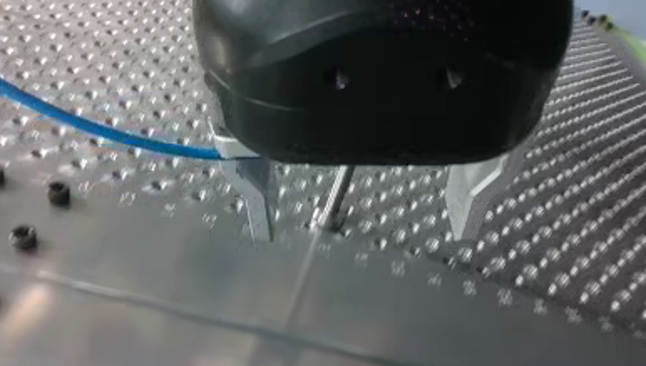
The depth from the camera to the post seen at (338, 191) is 264 millimeters.
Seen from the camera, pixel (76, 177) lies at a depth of 251 millimeters.
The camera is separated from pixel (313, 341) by 218 millimeters.
